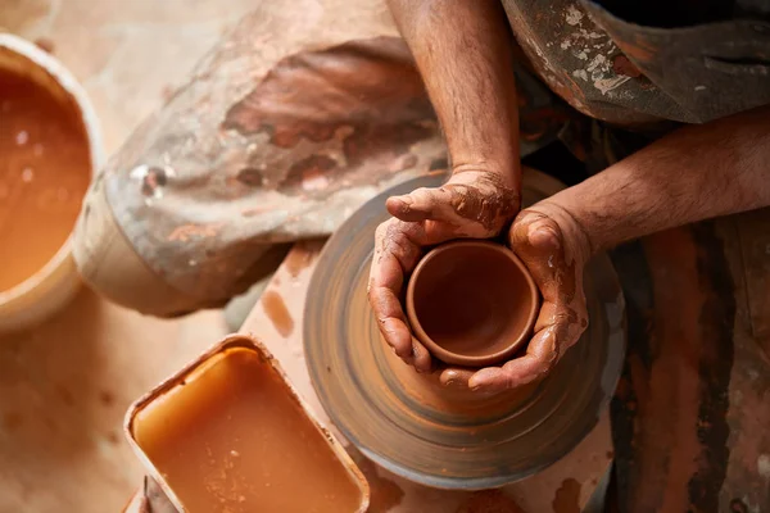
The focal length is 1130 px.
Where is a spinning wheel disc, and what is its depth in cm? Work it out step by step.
Location: (427, 408)
Edge pixels: (304, 331), (597, 418)
Size in the image = sqrt((597 - 304)^2 + (418 - 331)^2) = 306 px
Physical size: about 27.0 cm
Distance from the camera = focal length * physical size / size in the image = 1130 * 27.0 / 306 = 99.7 cm
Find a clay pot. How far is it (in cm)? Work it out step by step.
Location: (472, 303)
Edge pixels: (408, 286), (534, 319)
Size in the image = sqrt((534 - 408)^2 + (319 - 286)^2) = 130 px
Physical size: about 10.9 cm
Distance from the camera = focal length * physical size / size in the image = 1130 * 10.9 / 130 = 94.7 cm
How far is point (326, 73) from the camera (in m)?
1.091
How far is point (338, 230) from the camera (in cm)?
102.3
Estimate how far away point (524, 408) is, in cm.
99.3
